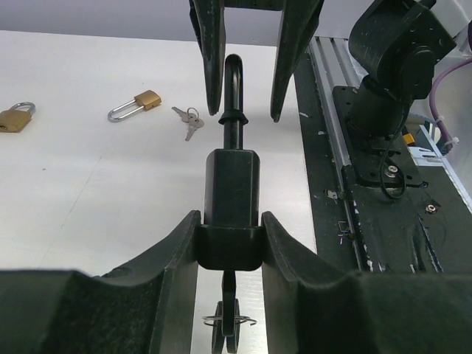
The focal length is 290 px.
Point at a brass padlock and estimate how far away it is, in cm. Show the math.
Position in the image: (146, 99)
Edge pixels: (108, 119), (157, 95)
Span in the image = √((157 − 108)² + (119 − 95)²) = 55 px
True span ≈ 7.4 cm
Depth = focal length × true span / span in the image = 290 × 7.4 / 55 = 39.0 cm
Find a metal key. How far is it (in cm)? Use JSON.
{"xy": [195, 123], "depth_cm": 37.8}
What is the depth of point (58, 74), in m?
0.46
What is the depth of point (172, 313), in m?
0.08
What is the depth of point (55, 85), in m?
0.43
